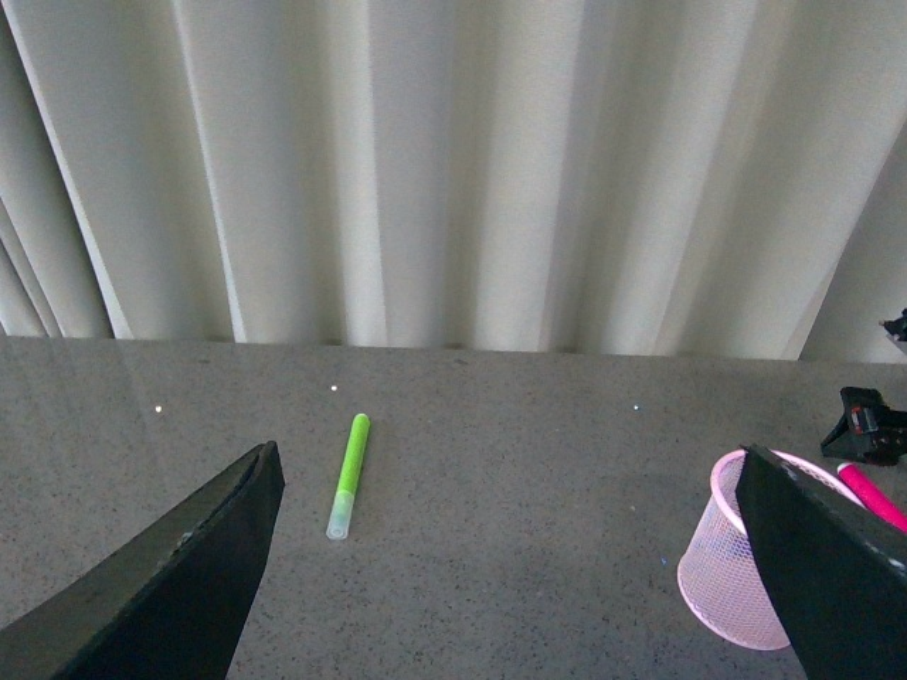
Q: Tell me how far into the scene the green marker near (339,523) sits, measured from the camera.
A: That's 42.3 centimetres.
